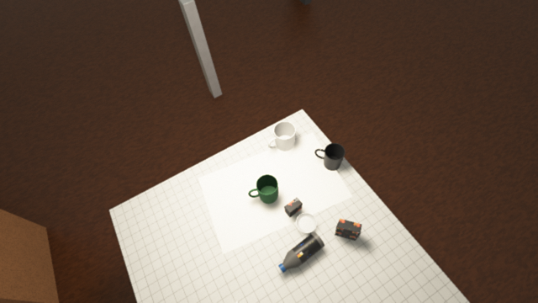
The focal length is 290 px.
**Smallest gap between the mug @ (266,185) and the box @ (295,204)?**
5.2 cm

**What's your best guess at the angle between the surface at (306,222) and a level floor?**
0°

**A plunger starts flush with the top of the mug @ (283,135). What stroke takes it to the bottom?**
9.8 cm

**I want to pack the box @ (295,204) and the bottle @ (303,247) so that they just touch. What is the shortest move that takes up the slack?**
10.0 cm

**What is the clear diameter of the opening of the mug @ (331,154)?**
7.5 cm

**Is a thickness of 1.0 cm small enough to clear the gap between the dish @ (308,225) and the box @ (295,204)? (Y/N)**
Y

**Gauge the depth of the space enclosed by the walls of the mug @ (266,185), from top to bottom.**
9.3 cm

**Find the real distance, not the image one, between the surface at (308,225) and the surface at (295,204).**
9.2 cm

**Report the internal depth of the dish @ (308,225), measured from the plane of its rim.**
1.0 cm

